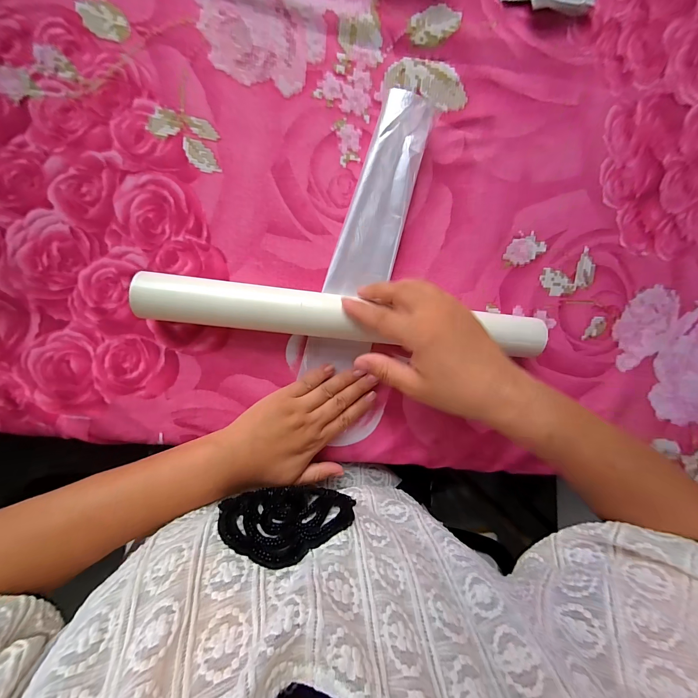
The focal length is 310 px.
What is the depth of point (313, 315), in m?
0.25
